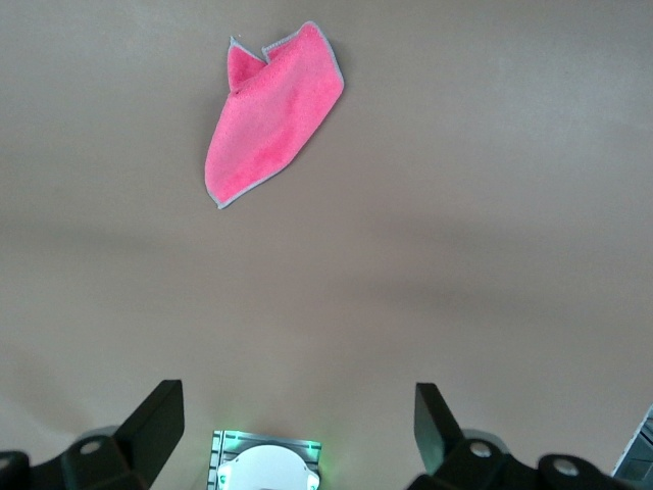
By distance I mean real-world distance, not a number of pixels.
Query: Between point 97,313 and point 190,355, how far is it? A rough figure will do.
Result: 159 mm
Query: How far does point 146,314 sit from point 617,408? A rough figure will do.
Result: 849 mm
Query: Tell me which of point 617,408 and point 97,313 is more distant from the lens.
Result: point 617,408
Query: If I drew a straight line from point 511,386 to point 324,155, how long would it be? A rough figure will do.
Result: 519 mm
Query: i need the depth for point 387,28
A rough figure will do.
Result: 500 mm
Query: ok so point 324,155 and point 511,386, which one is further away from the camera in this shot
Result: point 511,386
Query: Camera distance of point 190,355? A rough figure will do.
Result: 653 mm
